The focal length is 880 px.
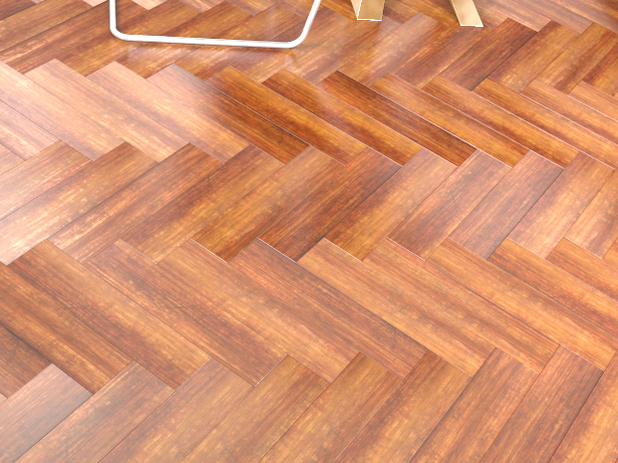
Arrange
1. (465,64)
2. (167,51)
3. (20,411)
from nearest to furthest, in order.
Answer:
(20,411) → (167,51) → (465,64)

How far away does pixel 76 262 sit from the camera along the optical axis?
2.33 meters

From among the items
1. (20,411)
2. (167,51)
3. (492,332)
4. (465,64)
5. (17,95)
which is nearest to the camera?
(20,411)

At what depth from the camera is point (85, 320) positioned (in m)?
2.20

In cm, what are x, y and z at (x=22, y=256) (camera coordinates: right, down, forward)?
(-75, 7, 231)

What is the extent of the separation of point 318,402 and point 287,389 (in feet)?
0.27

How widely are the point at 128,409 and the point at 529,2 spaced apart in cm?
252

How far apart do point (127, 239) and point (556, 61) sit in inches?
74.0

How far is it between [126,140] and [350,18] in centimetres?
112

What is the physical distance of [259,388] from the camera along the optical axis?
7.02 ft

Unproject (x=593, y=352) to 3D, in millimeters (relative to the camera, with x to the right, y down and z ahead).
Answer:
(778, 332, 2388)

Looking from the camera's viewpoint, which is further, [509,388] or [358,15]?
[358,15]

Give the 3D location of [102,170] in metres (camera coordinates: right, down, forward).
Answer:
(-0.60, -0.18, 2.59)

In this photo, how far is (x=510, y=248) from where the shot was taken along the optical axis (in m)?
2.63

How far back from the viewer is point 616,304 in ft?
8.32

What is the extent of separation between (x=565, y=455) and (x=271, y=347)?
78cm

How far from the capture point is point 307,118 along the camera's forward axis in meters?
2.91

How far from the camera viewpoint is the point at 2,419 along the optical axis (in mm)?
1973

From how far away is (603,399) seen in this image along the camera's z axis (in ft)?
7.47

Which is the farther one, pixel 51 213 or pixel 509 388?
pixel 51 213

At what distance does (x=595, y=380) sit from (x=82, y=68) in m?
1.86

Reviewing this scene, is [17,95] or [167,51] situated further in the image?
[167,51]

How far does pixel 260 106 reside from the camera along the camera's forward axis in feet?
9.57
